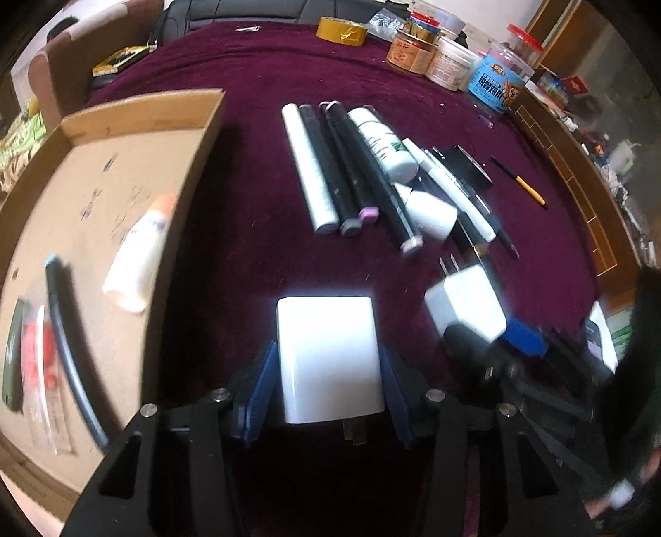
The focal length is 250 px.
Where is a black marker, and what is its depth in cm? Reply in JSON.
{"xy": [391, 204], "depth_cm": 15.6}
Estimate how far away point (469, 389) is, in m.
0.142
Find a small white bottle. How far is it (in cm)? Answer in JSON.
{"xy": [395, 161], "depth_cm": 16.6}
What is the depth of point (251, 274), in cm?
14.0
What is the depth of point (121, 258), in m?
0.091
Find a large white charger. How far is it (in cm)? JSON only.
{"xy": [326, 336], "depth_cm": 10.9}
